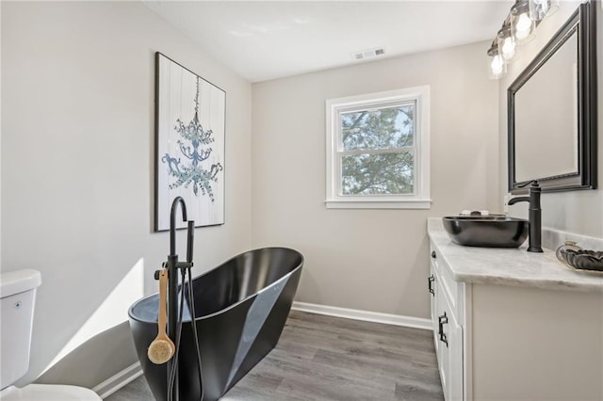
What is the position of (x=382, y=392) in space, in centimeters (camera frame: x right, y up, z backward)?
(49, -116, -167)

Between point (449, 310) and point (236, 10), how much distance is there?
228cm

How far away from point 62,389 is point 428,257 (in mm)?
2537

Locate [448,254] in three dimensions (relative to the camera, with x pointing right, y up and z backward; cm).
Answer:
(68, -25, -129)

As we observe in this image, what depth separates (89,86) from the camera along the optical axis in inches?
62.9

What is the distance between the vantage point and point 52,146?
1431 millimetres

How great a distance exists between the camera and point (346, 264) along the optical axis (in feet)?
9.11

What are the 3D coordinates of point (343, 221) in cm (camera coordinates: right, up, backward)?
(42, -21, -279)

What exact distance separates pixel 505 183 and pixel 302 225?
1.82 meters

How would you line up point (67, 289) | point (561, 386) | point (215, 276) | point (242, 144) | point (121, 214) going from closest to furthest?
point (561, 386)
point (67, 289)
point (121, 214)
point (215, 276)
point (242, 144)

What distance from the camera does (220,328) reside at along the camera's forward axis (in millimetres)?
1438

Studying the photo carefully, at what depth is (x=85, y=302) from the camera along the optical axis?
1578mm

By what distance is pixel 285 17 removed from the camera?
2.04 m

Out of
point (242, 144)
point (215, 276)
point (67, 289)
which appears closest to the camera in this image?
point (67, 289)

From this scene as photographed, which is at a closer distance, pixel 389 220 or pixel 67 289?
pixel 67 289

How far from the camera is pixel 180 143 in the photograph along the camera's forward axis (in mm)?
2176

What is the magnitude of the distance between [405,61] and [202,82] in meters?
1.87

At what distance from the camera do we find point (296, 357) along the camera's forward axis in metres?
2.05

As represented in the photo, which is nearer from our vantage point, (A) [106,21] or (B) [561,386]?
(B) [561,386]

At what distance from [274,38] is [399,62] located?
3.90 feet

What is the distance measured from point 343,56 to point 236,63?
1.04 meters

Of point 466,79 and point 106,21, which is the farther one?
point 466,79

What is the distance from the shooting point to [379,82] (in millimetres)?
2682
